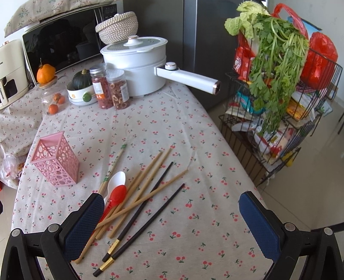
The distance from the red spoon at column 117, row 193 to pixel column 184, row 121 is 0.275 m.
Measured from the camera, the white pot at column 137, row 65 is 0.441 m away.
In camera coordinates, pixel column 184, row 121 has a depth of 0.453 m.
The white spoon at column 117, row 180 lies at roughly 0.307 m from the camera.
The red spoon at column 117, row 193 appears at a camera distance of 0.278 m.
